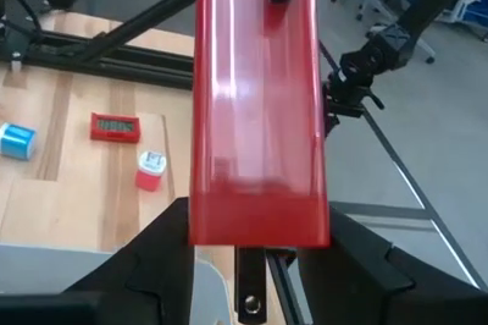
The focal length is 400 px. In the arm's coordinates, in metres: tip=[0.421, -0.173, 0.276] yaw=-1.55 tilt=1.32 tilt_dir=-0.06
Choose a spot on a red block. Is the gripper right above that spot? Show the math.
Red block: pixel (260, 122)
Where the gripper would land: below the image
Error right in the image ~ -0.012 m
Error up in the image ~ -0.015 m (measured parallel to the ground, though from here the point appears above the landing spot)
Image right, in the arm's axes = (cos(yaw), sin(yaw)) = (cos(-1.55), sin(-1.55)) = (0.021, -1.000)
Image up, in the arm's axes = (-sin(yaw), cos(yaw)) = (1.000, 0.021)
Move = error right * image right + error up * image up = -0.012 * (0.021, -1.000) + (-0.015) * (1.000, 0.021) = (-0.015, 0.012) m
New position = tip + move = (0.421, -0.173) + (-0.015, 0.012) = (0.406, -0.161) m
Distance to move = sqrt((-0.015)**2 + 0.012**2) = 0.019 m
Lined up (within 0.02 m)? 0.019 < 0.02, so yes
